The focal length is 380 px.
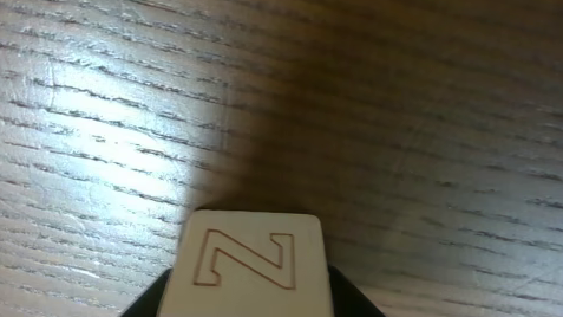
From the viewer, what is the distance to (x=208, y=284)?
0.071 metres

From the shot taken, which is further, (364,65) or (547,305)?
(547,305)

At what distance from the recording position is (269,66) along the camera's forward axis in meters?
0.074

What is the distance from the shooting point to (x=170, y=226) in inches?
3.63

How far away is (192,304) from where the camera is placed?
0.068 meters

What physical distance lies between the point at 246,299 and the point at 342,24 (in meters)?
0.053

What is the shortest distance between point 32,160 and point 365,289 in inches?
3.46

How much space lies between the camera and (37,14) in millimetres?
68

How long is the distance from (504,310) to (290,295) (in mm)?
67

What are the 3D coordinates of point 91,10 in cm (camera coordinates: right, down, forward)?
(-3.5, -2.8, 6.8)

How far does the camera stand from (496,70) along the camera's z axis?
0.075 metres

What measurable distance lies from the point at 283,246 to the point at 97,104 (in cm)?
4.9

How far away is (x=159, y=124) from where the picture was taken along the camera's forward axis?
79 mm

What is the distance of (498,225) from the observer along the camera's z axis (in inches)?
3.61

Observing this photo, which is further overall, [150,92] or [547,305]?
[547,305]

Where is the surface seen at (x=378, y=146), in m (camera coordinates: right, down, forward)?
(0.020, -0.003, 0.082)

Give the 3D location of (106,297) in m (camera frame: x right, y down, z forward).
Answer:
(-0.050, 0.039, 0.104)

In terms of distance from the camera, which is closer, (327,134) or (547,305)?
(327,134)

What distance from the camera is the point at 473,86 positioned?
7.6cm

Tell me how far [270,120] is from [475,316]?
3.07 inches
